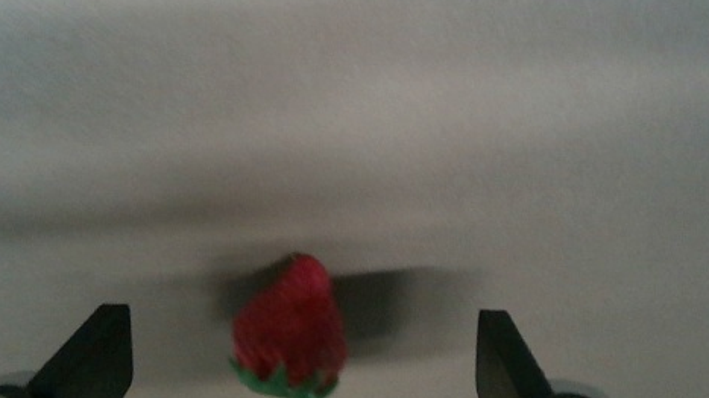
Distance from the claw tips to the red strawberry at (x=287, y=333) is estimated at 0.014 m.
